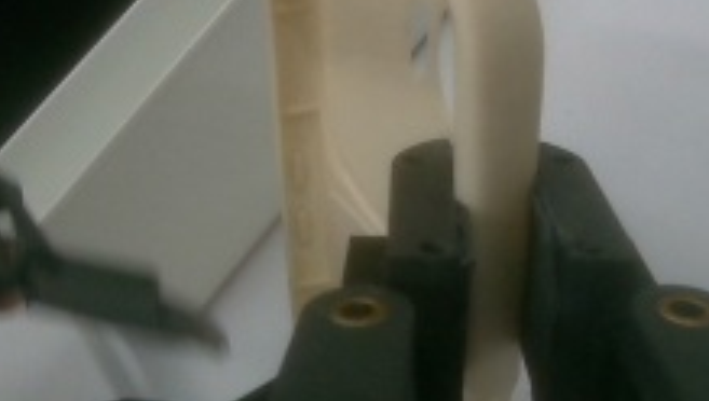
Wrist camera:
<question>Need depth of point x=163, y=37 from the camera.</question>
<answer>I'd say 381 mm.</answer>
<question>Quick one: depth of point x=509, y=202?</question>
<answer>Around 84 mm.</answer>
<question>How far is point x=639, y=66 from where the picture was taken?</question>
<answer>I'd estimate 266 mm.</answer>
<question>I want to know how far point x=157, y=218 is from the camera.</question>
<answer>About 317 mm from the camera.</answer>
